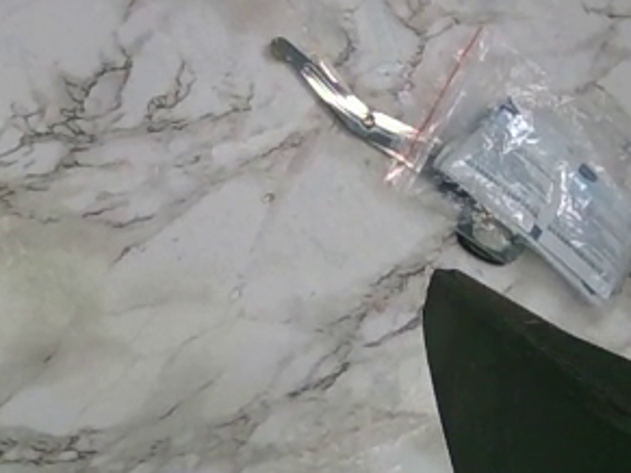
The picture puts the point at x=306, y=439 at a depth of 36.8 centimetres.
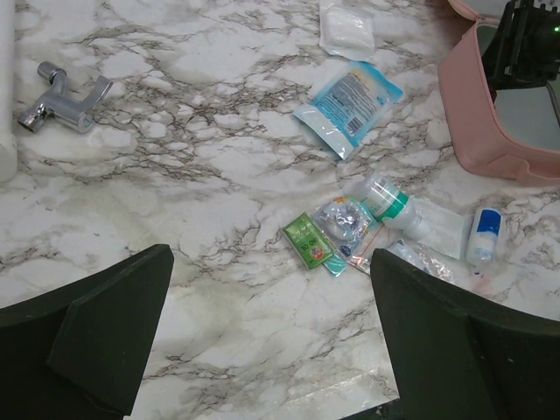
The picture puts the point at x=256, y=246 at a depth of 39.8 centimetres.
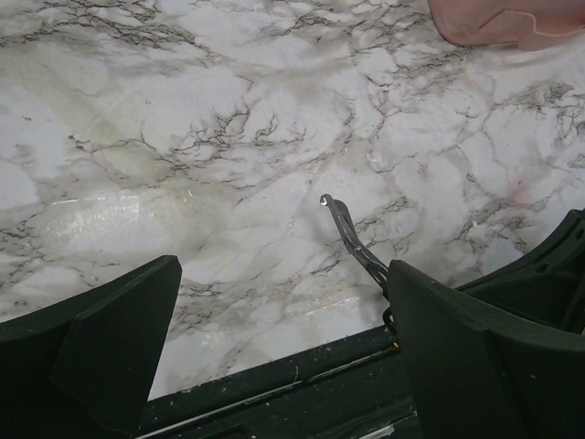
The picture puts the point at x=490, y=326 at a depth of 7.9 centimetres.
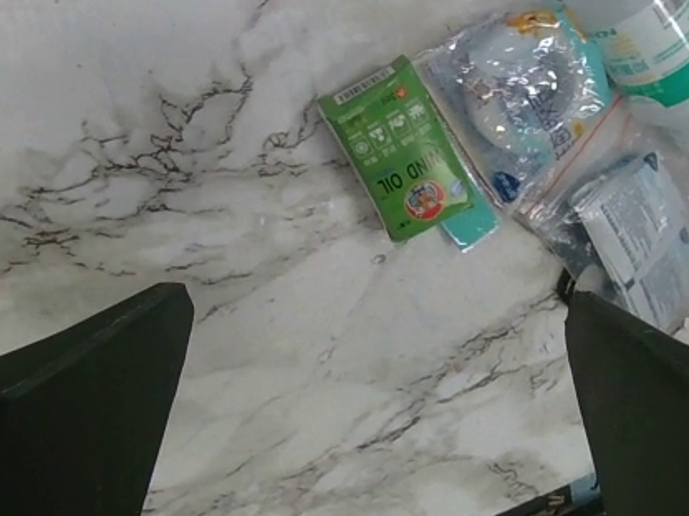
The picture puts the point at x=342, y=336 at a depth of 26.4 centimetres.
